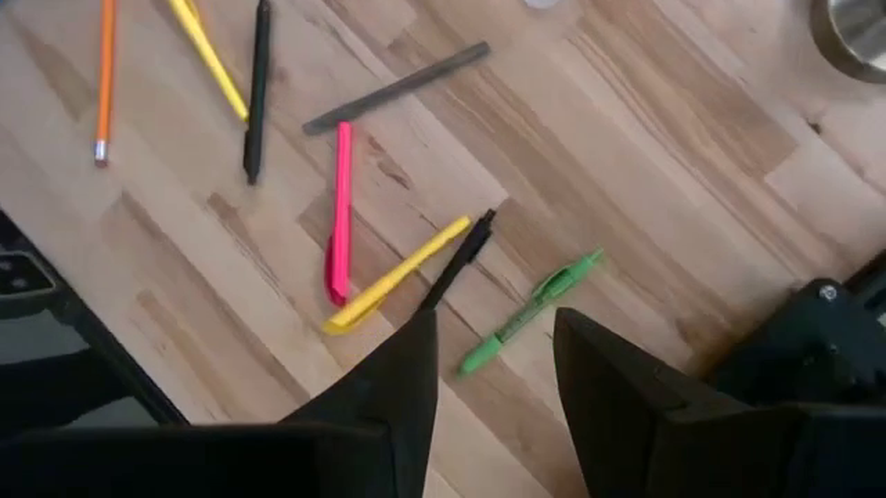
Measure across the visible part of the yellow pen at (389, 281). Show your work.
Real size ≈ 13.8 cm
Endpoints: (328, 334), (468, 216)
Size in pixels = √((468 − 328)² + (334 − 216)²) = 183 px
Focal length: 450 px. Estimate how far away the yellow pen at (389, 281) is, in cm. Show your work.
Depth = focal length × real size / size in pixels = 450 × 13.8 / 183 = 33.9 cm
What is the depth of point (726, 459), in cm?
4.7
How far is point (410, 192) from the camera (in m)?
0.336
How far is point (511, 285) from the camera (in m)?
0.330
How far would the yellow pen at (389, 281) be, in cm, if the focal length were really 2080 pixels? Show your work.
Depth = focal length × real size / size in pixels = 2080 × 13.8 / 183 = 156.9 cm
